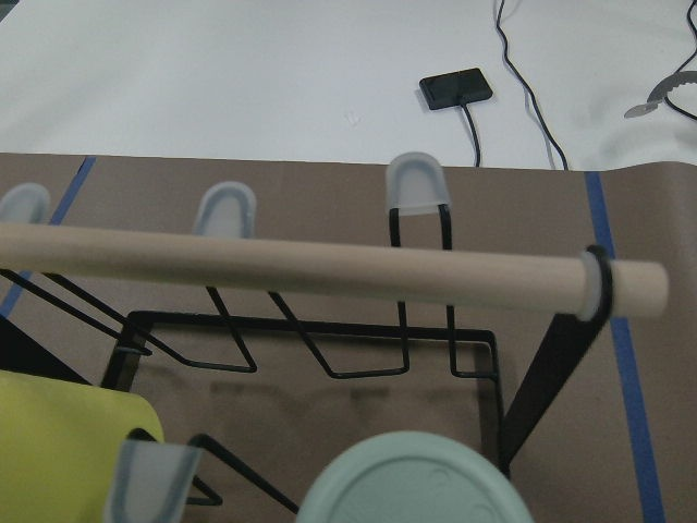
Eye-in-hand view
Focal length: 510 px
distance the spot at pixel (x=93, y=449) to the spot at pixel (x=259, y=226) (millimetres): 226
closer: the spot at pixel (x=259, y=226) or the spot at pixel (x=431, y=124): spot at pixel (x=259, y=226)
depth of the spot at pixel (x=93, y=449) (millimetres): 164
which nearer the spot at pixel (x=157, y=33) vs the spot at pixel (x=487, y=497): spot at pixel (x=487, y=497)
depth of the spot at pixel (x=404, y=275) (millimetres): 125
